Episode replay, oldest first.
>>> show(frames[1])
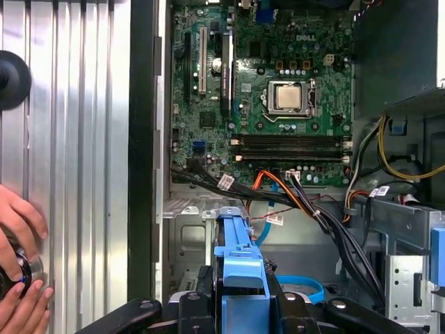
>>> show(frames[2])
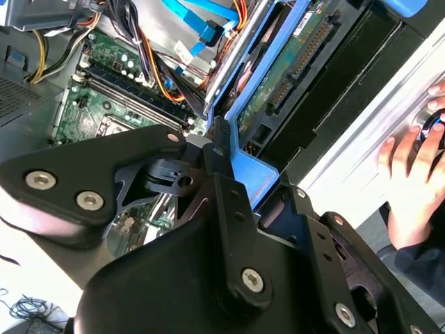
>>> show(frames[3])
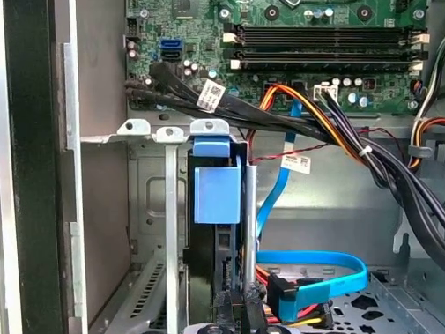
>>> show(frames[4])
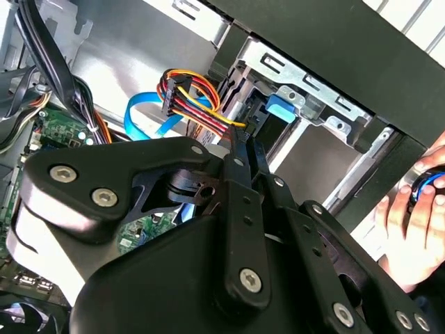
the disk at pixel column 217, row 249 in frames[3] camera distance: 16.8 cm
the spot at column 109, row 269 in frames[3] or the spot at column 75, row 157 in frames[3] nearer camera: The spot at column 75, row 157 in frames[3]
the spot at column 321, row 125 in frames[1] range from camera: 37.2 cm
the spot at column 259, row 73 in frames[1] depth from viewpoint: 37.2 cm
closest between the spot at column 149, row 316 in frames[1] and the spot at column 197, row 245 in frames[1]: The spot at column 149, row 316 in frames[1]
